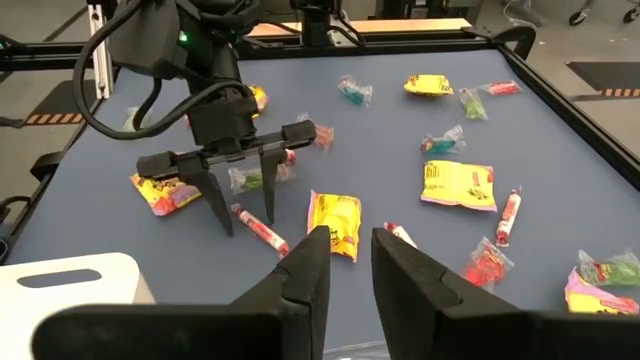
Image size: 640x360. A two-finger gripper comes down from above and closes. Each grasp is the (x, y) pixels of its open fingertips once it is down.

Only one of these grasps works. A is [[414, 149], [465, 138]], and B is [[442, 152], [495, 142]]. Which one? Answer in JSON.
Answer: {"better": "A", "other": "finger_hits_object"}

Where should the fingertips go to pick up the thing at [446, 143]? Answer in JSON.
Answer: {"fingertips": [[413, 145], [470, 144]]}

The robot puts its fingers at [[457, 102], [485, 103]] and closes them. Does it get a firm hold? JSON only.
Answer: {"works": true}

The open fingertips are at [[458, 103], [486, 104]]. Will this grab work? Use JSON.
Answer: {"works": true}

